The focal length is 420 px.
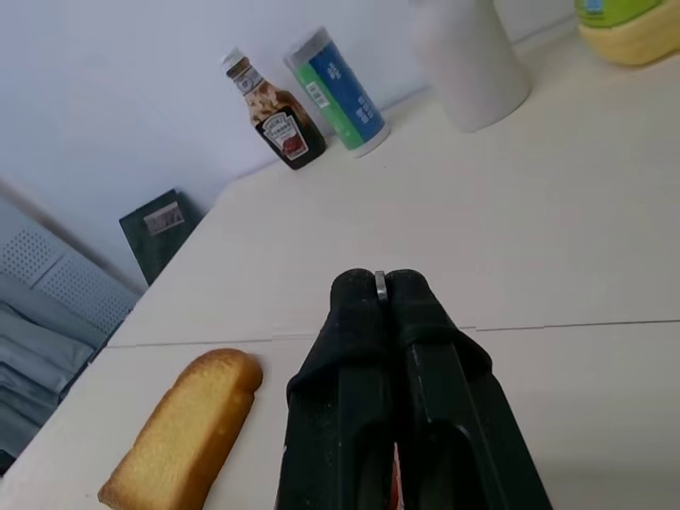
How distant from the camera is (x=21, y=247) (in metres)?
1.35

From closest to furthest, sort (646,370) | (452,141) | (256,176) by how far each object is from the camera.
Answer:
(646,370), (452,141), (256,176)

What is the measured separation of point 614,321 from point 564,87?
25.7 cm

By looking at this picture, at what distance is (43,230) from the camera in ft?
4.64

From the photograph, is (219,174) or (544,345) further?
(219,174)

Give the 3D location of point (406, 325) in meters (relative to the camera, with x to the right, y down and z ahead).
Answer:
(0.012, 0.012, 0.072)

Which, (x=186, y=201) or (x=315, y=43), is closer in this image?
(x=315, y=43)

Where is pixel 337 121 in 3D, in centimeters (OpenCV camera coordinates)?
(0.2, -16.6, 51.8)

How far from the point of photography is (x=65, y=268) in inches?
56.39

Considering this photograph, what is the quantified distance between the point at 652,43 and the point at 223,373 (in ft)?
1.37

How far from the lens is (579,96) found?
34.8 centimetres

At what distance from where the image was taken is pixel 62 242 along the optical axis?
1448mm

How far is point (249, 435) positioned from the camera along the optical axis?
30.9cm

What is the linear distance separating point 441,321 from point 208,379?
0.33 meters

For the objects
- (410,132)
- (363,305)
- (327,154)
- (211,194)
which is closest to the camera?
(363,305)

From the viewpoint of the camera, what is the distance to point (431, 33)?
0.36m

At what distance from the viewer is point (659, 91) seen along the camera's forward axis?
29.4cm

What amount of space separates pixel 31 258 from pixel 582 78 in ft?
5.19

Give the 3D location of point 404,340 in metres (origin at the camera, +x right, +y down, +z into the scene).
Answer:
(0.011, 0.014, 0.069)

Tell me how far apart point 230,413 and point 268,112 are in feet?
1.47

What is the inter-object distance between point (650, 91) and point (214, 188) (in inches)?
31.70

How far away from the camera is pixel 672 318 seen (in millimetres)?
188
